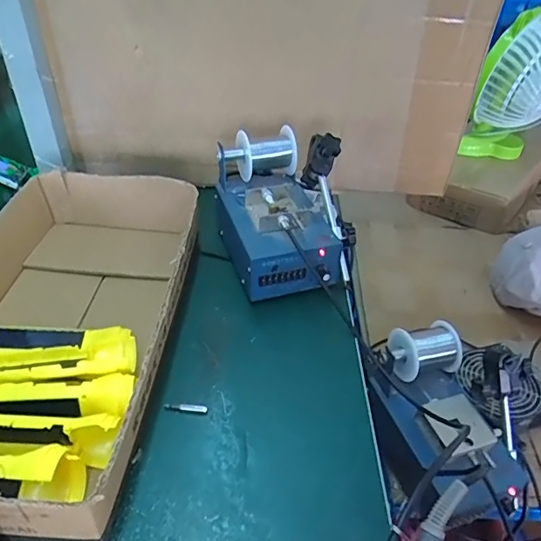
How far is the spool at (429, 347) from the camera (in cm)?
63.0
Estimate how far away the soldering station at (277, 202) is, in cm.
63.6
